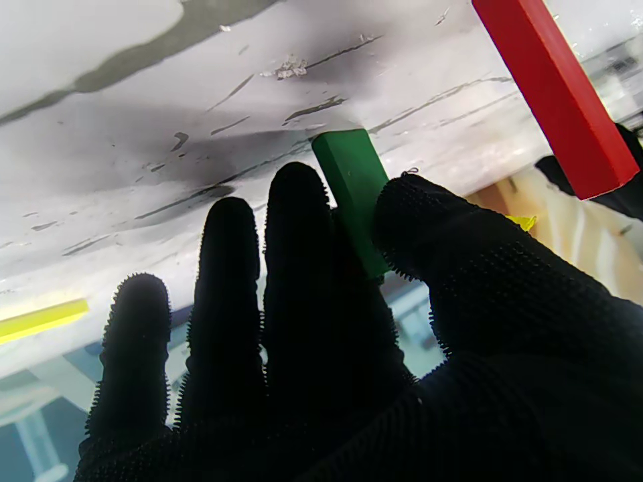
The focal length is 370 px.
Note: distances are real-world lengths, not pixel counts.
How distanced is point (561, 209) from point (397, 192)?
1.955 metres

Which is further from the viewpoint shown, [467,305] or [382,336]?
[382,336]

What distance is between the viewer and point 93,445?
0.101m

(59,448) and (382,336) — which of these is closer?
(382,336)

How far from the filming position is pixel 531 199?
61.63 inches

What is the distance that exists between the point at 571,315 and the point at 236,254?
84 mm

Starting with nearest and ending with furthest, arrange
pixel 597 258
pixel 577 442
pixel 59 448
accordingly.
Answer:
1. pixel 577 442
2. pixel 59 448
3. pixel 597 258

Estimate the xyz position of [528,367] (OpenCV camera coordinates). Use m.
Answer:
(0.030, 0.018, 0.052)

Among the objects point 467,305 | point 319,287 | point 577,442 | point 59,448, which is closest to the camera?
point 577,442

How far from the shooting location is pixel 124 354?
0.368 feet

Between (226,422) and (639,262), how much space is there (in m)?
2.684

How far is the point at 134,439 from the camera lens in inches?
4.03

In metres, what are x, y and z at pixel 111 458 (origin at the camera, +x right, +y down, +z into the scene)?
(-0.056, 0.058, 0.096)

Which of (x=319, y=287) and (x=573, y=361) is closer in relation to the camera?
(x=573, y=361)

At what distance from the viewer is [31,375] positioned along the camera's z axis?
0.517 metres

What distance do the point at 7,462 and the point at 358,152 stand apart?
0.632 meters

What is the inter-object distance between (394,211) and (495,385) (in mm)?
44

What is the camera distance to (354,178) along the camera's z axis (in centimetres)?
9.9

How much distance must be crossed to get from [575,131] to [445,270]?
0.108 feet

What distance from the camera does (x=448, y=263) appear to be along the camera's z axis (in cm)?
7.1

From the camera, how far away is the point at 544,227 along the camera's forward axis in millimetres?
1565

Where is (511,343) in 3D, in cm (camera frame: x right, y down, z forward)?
(3.0, 1.6, 5.8)

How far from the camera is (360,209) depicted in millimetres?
98
